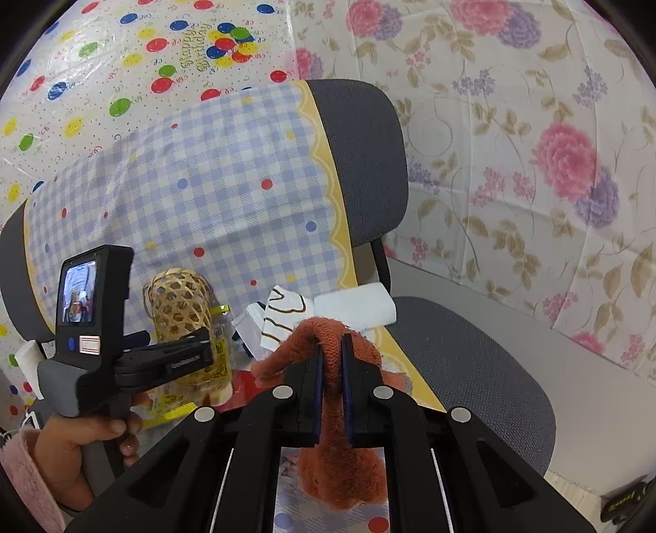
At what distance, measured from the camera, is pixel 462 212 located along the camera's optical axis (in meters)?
0.392

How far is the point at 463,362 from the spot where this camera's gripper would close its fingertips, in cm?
19.0

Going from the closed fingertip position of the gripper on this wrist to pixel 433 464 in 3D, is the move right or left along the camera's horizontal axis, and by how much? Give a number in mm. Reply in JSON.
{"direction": "right", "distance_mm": 23}

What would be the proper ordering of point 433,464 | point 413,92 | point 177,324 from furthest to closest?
1. point 413,92
2. point 177,324
3. point 433,464

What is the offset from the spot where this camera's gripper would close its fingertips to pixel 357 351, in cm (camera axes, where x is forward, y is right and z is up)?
(-1.5, 1.1, 0.3)

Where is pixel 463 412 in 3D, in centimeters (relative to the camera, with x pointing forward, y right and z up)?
(6.1, 4.0, -4.0)

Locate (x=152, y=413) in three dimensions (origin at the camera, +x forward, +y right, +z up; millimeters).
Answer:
(188, -187, -140)

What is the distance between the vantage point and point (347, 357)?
96mm

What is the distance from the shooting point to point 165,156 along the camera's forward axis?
260mm

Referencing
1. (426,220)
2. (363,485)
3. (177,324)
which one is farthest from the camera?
(426,220)

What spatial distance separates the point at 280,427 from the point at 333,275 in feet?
1.053

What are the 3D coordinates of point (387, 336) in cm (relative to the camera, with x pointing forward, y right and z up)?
(30.4, 7.1, -7.0)

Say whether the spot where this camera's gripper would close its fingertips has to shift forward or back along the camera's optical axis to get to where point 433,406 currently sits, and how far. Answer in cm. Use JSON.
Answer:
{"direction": "forward", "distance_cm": 7.6}

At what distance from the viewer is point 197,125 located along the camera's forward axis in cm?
26.8

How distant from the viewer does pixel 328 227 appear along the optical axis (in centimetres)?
34.8

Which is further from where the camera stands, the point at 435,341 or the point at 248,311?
the point at 248,311

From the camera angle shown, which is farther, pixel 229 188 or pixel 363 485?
pixel 229 188

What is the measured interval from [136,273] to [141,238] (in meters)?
0.052

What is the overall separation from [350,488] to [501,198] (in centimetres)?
41.7

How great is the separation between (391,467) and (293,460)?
156mm

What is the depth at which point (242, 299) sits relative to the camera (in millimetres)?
359

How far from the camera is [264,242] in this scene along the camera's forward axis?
33.4 cm

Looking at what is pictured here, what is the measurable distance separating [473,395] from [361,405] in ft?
0.656

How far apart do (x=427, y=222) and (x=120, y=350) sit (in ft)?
1.650

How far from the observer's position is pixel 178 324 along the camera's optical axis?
10.21 inches

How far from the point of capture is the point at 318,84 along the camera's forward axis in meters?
0.297
